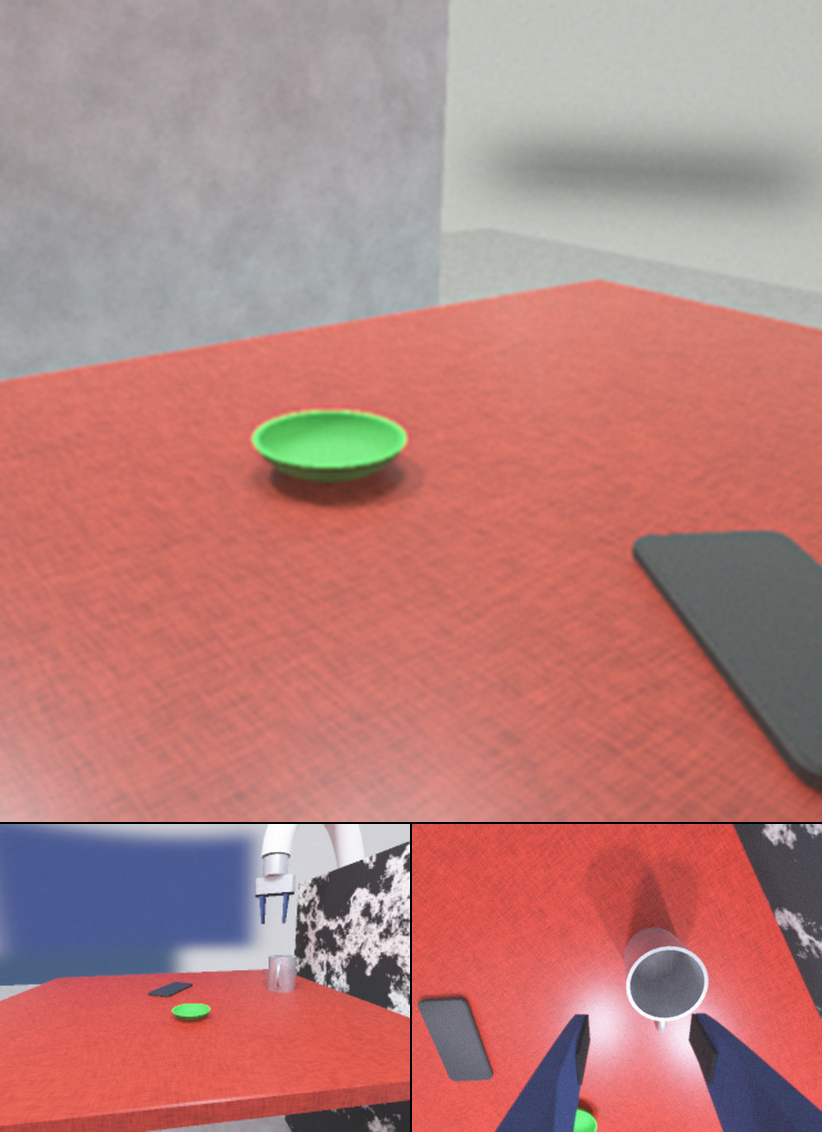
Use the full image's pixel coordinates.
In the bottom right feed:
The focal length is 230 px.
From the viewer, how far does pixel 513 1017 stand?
0.35m

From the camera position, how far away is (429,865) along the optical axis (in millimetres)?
271

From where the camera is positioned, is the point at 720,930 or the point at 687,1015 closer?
the point at 720,930

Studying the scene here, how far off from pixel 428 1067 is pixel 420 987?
0.491 ft

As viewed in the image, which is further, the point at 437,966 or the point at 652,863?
the point at 437,966

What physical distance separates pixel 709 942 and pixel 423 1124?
1.991ft

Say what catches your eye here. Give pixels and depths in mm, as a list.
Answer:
- bowl (584,1122): 423 mm
- mug (663,976): 315 mm
- phone (456,1038): 353 mm

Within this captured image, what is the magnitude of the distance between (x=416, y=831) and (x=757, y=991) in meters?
0.47

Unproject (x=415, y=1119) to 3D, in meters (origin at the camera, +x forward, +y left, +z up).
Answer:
(0.433, 0.381, -0.266)

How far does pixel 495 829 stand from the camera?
257 mm

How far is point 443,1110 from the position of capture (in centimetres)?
42.2

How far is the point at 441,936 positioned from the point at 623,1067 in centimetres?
32.5

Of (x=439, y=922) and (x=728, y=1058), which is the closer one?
(x=728, y=1058)

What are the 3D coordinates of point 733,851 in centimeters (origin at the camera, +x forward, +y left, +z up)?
(26.2, -13.3, 14.4)

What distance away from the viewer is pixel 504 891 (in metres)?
0.28

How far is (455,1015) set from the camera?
33.7cm

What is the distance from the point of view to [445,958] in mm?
314

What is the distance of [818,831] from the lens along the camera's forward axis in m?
0.26
